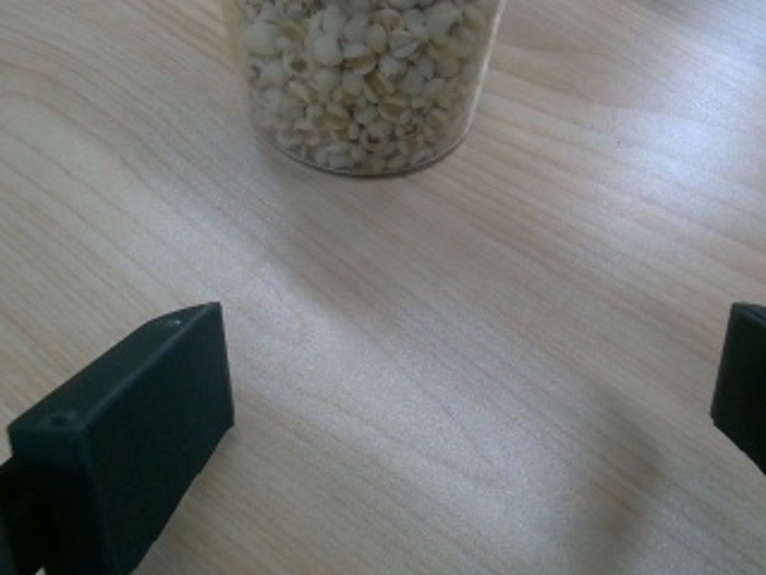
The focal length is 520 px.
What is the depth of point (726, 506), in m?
0.107
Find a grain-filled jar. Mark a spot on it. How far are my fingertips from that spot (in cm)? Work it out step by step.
Where the fingertips would meet: at (468, 327), depth ~ 11.2 cm
Grain-filled jar: at (362, 68), depth ~ 10.9 cm
Ahead = object depth - fingertip depth = 10.9 - 11.2 = -0.3 cm
Right of the fingertips ~ -2.2 cm
Down from the fingertips ~ -5.5 cm
Straight-line distance = sqrt(ahead**2 + right**2 + down**2) = sqrt((-0.3)**2 + (-2.2)**2 + (-5.5)**2) = 5.9 cm
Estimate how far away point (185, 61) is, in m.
0.150
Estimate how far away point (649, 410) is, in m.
0.115
